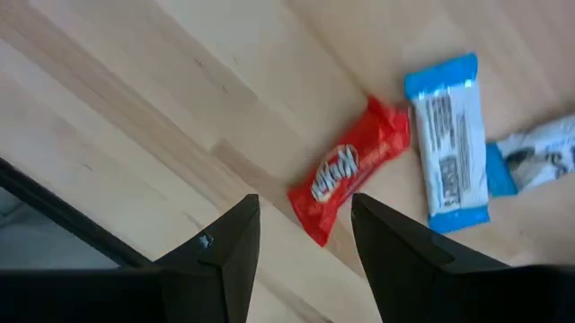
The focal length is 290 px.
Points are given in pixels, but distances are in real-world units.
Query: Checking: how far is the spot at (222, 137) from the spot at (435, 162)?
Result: 11.4 cm.
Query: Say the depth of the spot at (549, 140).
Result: 14.0 cm.
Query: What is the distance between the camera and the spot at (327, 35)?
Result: 13.8 cm.
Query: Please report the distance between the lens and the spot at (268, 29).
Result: 13.9 cm.
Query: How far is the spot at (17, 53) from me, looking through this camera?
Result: 15.4 cm.
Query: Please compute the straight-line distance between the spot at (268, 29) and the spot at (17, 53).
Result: 13.5 cm.
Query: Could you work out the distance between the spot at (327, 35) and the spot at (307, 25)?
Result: 1.0 cm.
